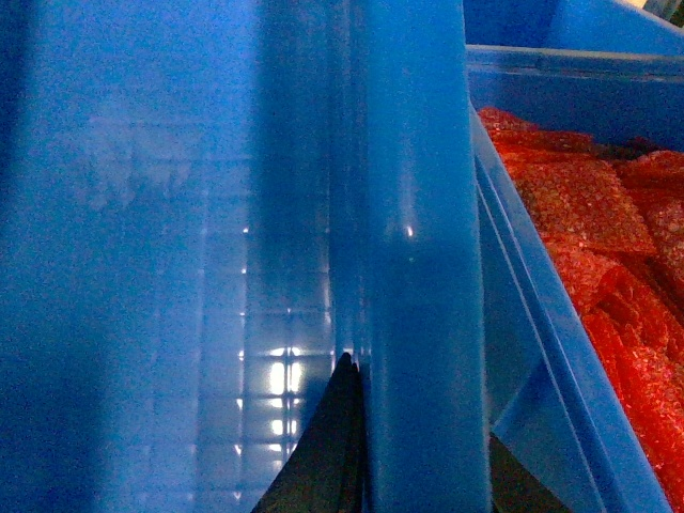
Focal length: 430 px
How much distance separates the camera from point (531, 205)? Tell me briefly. 0.391 metres or so.
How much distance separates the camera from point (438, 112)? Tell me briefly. 0.067 metres or so.
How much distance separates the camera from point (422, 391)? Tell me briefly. 0.062 metres or so.
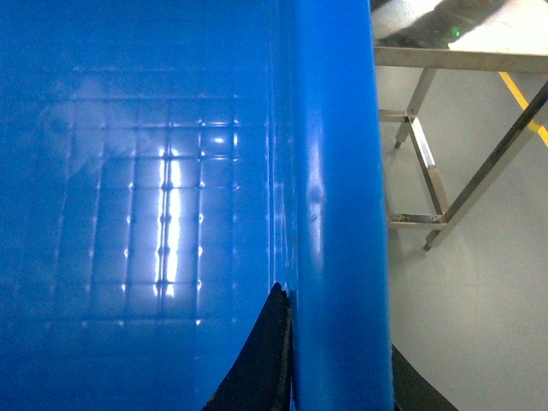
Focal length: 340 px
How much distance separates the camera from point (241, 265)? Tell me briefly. 0.213 metres or so.
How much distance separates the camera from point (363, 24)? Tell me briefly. 0.070 metres or so.
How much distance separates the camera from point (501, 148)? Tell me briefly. 0.886 metres or so.
